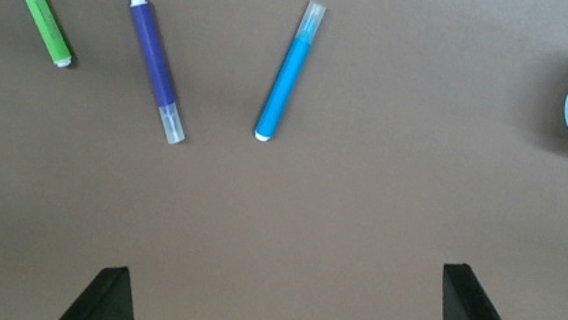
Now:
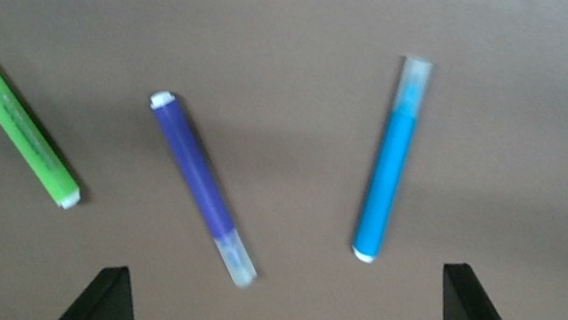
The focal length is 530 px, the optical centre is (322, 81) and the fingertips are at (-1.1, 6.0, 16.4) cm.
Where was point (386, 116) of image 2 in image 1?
[290, 40]
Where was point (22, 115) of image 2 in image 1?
out of view
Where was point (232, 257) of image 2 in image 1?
[169, 122]
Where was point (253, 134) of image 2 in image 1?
[197, 38]
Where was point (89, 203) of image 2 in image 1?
[76, 67]
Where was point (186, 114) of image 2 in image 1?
[153, 15]
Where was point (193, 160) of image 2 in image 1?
[152, 50]
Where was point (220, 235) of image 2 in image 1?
[163, 105]
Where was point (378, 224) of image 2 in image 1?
[274, 116]
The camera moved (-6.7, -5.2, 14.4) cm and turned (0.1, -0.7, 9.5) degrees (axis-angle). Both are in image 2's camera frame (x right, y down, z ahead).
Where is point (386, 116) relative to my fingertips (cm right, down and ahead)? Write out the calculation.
In image 1: (290, 40)
Lens distortion: small
Without the rotation = (290, 40) rotated by (-0.1, 0.7, -9.5) degrees = (290, 46)
Disparity in x = 290 - 386 = -96 px
Pixels from centre = 290 - 322 = -32 px
Depth = (focal length * move right - pixels from centre * move ahead) / disparity = (530 * (-6.7) - (-32) * 14.4) / (-96) = (-3551 - (-460.8)) / (-96) = -3090.2 / (-96) = 32.2 cm
Right of the camera = (x - centre x) * depth / focal length = (386 - 322) * 32.2 / 530 = 3.9 cm
Down from the camera = (y - centre y) * depth / focal length = (116 - 81) * 32.2 / 530 = 2.1 cm
From the fingertips = (right, down, depth) - fingertips = (3.9, 2.1, 32.2) - (-1.1, 6.0, 16.4) = (5.0, -3.9, 15.8) cm
Is that point where the fingertips would close? no
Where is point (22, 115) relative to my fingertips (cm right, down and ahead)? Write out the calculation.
In image 1: out of view, so can't triangulate
Depth ~ 31.5 cm
Right of the camera ~ -18.0 cm
Down from the camera ~ 2.0 cm
From the fingertips = (right, down, depth) - fingertips = (-18.0, 2.0, 31.5) - (-1.1, 6.0, 16.4) = (-16.9, -4.0, 15.1) cm
Is that point where the fingertips would close? no
